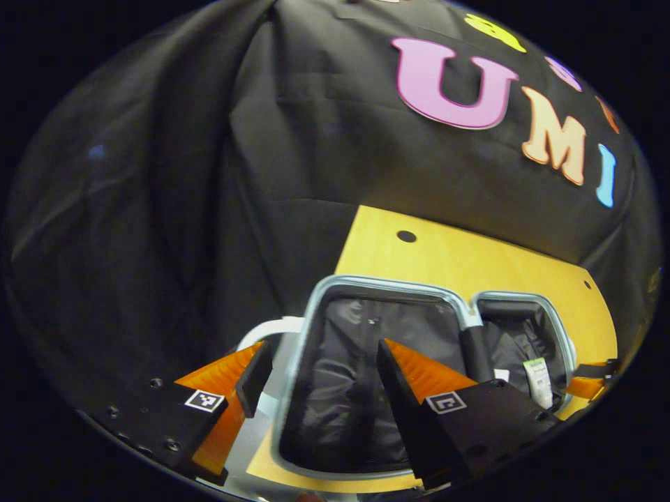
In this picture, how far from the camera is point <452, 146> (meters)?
0.445 m
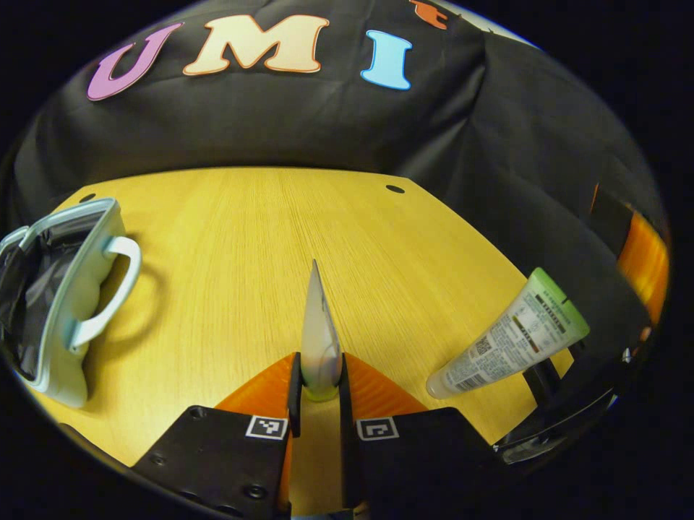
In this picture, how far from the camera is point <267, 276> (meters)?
0.255 m
